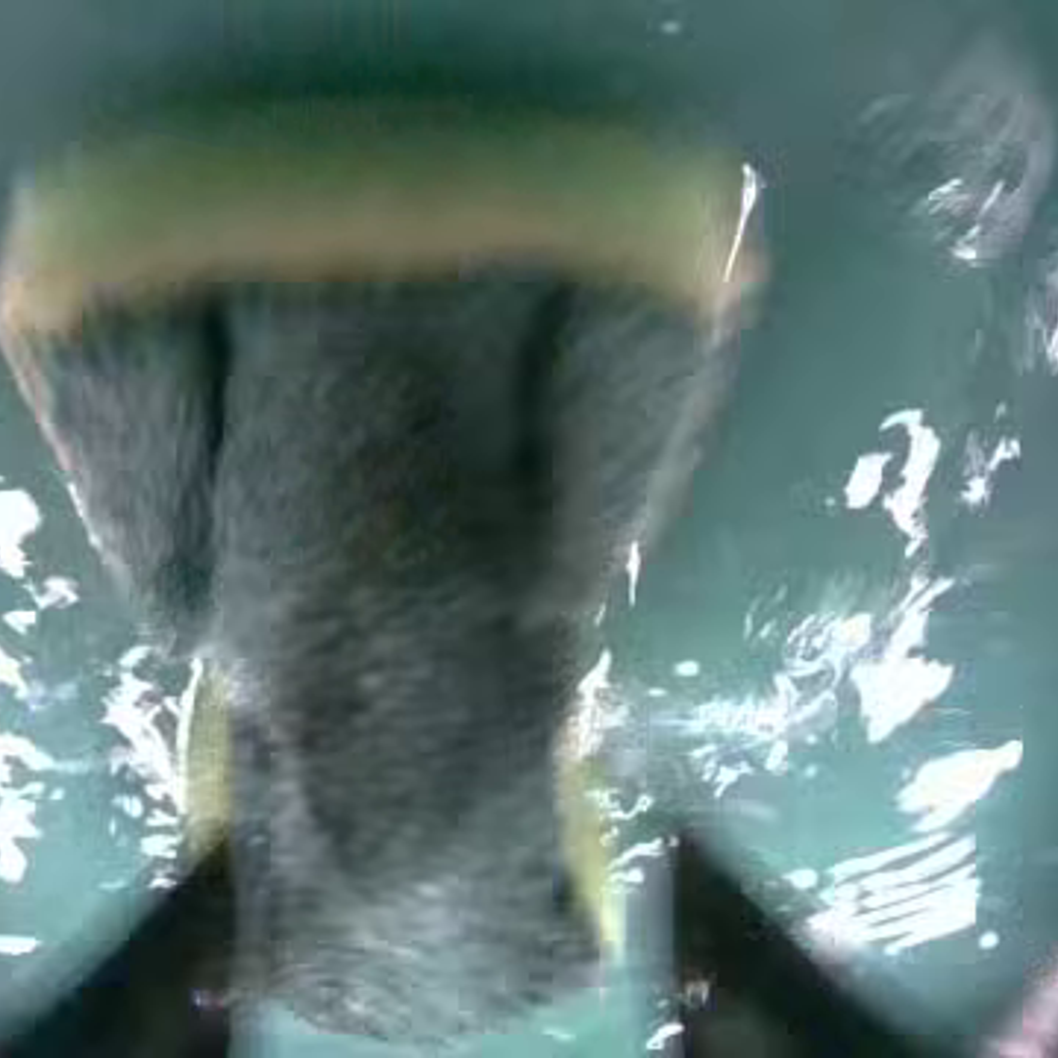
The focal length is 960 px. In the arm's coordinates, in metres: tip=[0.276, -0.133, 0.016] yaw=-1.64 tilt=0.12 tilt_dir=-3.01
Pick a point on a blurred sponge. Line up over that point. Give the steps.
Blurred sponge: pixel (386, 680)
Going straight down, the gripper lands at: (451, 868)
Gap right in the picture ≈ -0.006 m
Gap up in the picture ≈ 0.028 m
Picture right, in the arm's axes = (cos(yaw), sin(yaw)) = (cos(-1.64), sin(-1.64)) = (-0.069, -0.998)
Picture up, in the arm's axes = (-sin(yaw), cos(yaw)) = (0.998, -0.069)
Move = gap right · picture right + gap up · picture up = -0.006 · (-0.069, -0.998) + 0.028 · (0.998, -0.069) = (0.028, 0.004) m
Target = tip + move = (0.276, -0.133) + (0.028, 0.004) = (0.304, -0.129) m
Length of the move = √(0.028² + 0.004²) = 0.028 m
Lined up before moving (within 0.02 m)? 0.028 ≥ 0.02, so no
